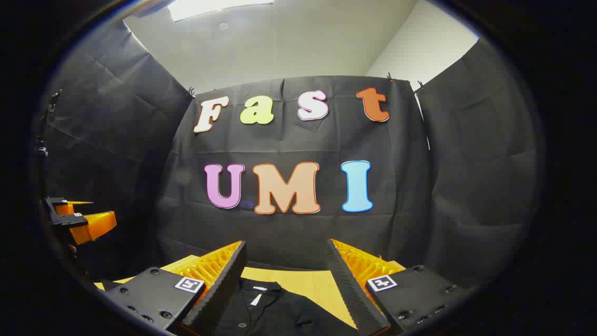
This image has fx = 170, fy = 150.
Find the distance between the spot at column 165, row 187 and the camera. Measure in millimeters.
938mm
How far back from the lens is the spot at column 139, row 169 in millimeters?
719mm
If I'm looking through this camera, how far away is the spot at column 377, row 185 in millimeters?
817mm
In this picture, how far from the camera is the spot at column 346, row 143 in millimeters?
900mm
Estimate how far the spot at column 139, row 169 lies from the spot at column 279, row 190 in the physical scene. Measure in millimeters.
899mm
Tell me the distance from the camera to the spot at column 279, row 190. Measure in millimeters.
884mm
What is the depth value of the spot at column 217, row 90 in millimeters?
1151mm
